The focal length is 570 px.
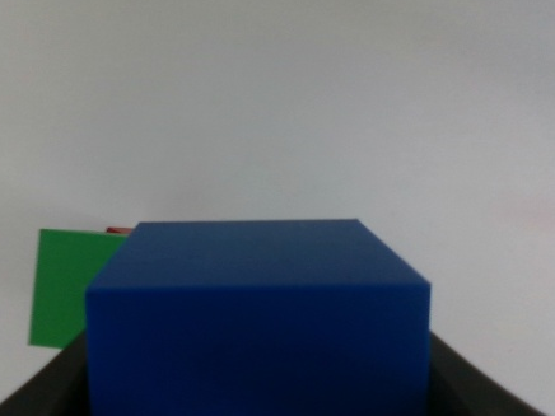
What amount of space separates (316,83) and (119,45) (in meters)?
0.120

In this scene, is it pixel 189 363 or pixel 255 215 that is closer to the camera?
pixel 189 363

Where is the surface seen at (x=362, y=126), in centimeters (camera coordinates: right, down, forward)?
(4.9, -4.7, 33.7)

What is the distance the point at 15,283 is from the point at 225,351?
0.286m

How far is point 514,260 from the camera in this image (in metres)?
0.331

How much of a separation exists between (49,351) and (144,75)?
17.6cm

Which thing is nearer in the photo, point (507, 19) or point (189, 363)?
point (189, 363)

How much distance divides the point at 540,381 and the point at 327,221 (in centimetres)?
22.2

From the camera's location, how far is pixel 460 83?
13.23 inches

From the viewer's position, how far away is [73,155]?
338mm

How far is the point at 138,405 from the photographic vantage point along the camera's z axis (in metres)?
0.095

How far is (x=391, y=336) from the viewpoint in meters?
0.100

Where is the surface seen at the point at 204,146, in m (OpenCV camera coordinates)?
(-0.043, -0.036, 0.336)

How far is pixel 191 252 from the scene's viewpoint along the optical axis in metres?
0.122

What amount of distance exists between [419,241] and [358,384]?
24.3 cm

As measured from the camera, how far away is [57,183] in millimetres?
338

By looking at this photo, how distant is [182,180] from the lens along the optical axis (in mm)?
336

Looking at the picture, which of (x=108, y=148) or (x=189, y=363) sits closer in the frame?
(x=189, y=363)

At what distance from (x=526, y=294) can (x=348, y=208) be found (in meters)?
0.107

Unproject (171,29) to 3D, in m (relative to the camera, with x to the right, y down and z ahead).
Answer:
(-0.063, -0.106, 0.338)

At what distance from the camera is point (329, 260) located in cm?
11.9
